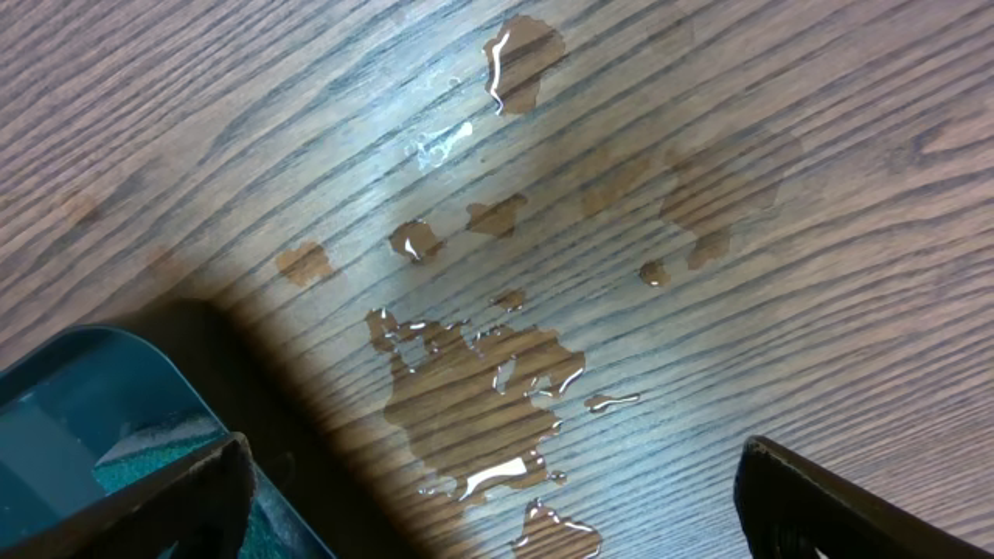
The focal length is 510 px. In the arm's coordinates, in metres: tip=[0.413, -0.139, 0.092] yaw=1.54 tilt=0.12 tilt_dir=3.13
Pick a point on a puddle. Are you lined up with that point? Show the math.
Puddle: pixel (525, 48)
Spot straight below the gripper: (494, 290)
Offset right in the image ≈ 0.009 m
Offset up in the image ≈ 0.082 m
Image right, in the arm's axes = (cos(yaw), sin(yaw)) = (cos(1.54), sin(1.54)) = (0.031, 1.000)
Image up, in the arm's axes = (-sin(yaw), cos(yaw)) = (-1.000, 0.031)
Move = offset right × image right + offset up × image up = 0.009 × (0.031, 1.000) + 0.082 × (-1.000, 0.031) = (-0.082, 0.012) m
Goal = tip + move = (0.413, -0.139) + (-0.082, 0.012) = (0.331, -0.127) m
Distance to move = √((-0.082)² + 0.012²) = 0.083 m
Lined up (within 0.02 m)? 0.083 ≥ 0.02, so no
